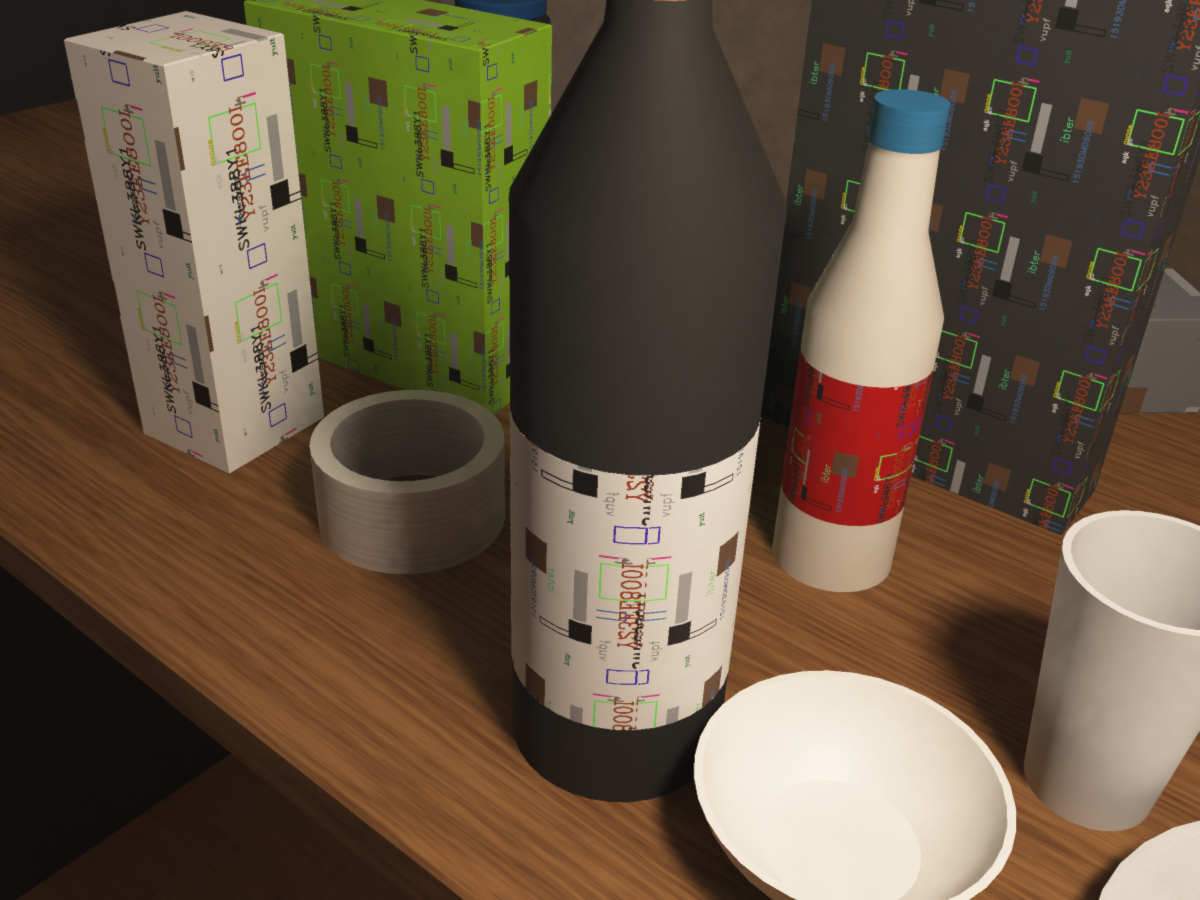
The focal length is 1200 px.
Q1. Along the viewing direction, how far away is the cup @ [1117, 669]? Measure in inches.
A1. 16.5

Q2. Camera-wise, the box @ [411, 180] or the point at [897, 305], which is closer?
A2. point at [897, 305]

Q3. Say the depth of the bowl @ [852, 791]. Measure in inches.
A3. 18.6

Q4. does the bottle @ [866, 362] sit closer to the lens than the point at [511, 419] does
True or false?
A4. False

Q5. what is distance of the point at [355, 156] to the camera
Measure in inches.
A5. 26.1

